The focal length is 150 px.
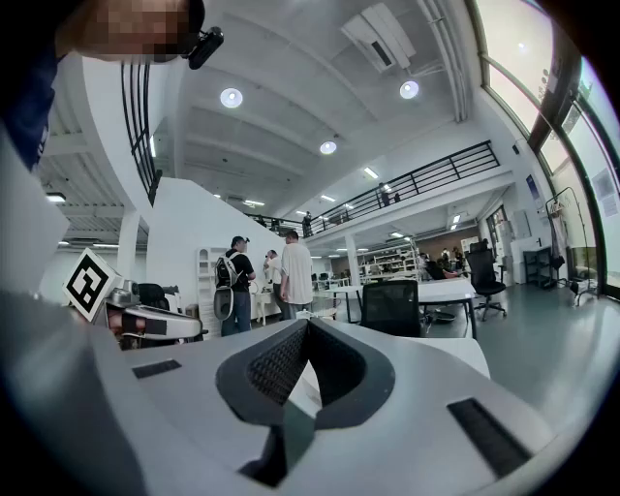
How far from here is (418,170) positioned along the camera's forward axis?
346.8 centimetres

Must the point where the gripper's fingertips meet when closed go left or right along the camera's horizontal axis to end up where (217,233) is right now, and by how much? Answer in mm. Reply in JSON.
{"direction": "left", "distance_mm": 2216}

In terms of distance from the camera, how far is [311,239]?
661.6 cm

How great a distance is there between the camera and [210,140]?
412.3 centimetres

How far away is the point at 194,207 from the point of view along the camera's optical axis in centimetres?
296.2

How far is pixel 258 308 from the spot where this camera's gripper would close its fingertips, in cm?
391.9

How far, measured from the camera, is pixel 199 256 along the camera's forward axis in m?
2.79

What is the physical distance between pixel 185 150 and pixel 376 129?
725.4 centimetres

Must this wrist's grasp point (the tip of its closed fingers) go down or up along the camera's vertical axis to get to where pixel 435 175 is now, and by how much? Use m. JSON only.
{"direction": "up", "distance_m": 2.073}

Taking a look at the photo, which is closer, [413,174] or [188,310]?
[188,310]

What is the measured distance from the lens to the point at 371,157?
15.201ft

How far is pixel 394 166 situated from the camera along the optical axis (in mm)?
4216

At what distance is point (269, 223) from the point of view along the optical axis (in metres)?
6.57

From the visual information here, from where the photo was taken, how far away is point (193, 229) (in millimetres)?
2855

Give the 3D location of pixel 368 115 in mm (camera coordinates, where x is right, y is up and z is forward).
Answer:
(2116, 4623, 3888)

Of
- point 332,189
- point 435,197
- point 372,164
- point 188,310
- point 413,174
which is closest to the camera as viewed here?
point 188,310

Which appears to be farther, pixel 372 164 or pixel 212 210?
pixel 372 164

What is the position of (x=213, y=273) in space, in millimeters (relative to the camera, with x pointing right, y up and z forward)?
(-2112, -589, 2911)

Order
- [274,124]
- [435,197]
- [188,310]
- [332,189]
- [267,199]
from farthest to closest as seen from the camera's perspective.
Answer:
[267,199] → [332,189] → [274,124] → [435,197] → [188,310]

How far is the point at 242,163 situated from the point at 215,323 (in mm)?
5983

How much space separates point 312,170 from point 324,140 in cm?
154.6

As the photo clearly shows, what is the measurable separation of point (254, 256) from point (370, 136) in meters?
5.72

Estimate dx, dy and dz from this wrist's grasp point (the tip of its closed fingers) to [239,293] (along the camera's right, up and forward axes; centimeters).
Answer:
(-107.8, -67.3, 203.4)

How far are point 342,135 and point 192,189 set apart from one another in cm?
535.0

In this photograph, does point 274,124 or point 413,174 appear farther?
point 274,124

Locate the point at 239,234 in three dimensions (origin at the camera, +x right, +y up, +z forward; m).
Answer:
(-1.815, 0.328, 3.663)

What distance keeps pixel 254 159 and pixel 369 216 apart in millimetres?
5121
